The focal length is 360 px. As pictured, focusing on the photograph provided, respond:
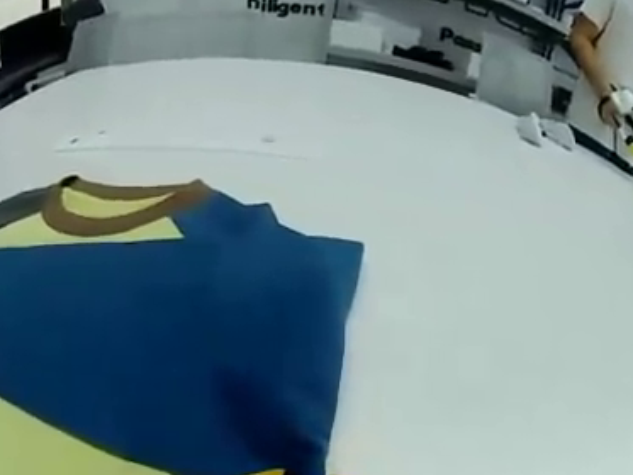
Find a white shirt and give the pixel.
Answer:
(632, 33)

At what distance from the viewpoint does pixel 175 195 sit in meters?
0.24

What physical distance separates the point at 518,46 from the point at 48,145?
1.87 m

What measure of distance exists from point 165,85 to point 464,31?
2300 millimetres

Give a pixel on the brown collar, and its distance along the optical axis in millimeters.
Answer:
(126,206), 231 millimeters

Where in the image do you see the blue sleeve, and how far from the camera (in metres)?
(160,333), 0.148 metres

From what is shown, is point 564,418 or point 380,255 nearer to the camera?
point 564,418

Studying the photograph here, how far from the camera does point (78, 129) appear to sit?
376mm

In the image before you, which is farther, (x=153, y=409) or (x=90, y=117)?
(x=90, y=117)

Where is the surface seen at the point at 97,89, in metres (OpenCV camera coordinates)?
(-0.418, -0.321, 0.572)

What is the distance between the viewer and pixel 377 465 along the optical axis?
0.378 feet

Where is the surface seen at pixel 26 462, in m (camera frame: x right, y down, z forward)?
(-0.119, 0.083, 0.086)

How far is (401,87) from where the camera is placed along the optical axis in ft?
2.36

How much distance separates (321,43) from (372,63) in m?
0.58

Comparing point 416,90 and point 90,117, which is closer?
point 90,117

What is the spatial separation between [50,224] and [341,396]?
229mm

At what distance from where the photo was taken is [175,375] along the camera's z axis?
0.432 feet

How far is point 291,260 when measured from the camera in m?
0.19

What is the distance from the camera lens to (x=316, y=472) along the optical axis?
101 mm

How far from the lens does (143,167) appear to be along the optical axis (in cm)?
28.7
